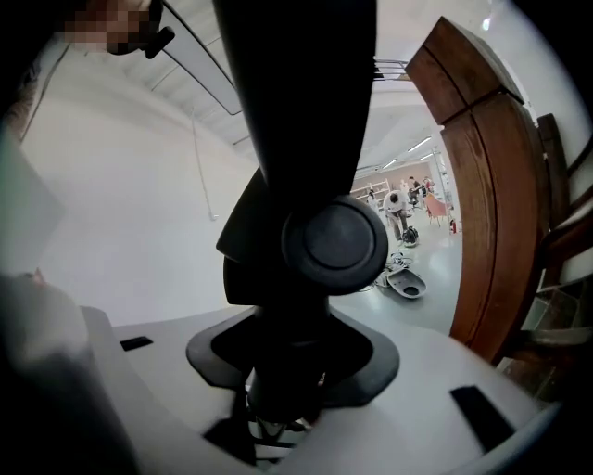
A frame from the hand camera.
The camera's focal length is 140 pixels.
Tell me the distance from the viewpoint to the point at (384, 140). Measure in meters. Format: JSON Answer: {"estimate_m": 2.928}
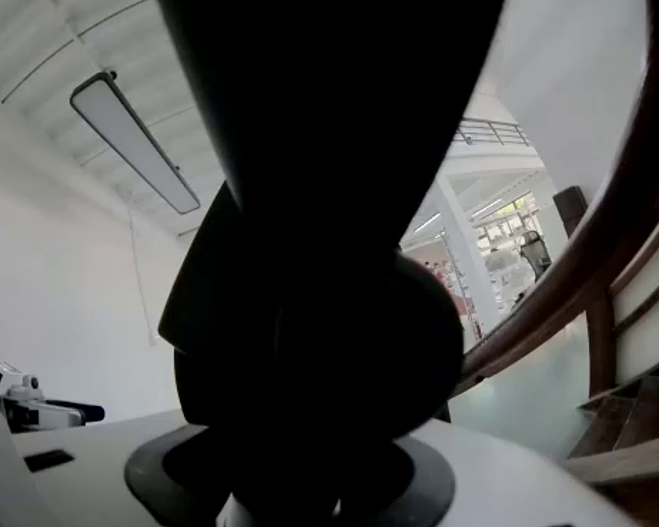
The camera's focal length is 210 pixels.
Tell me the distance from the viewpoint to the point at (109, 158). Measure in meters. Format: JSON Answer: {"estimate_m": 1.024}
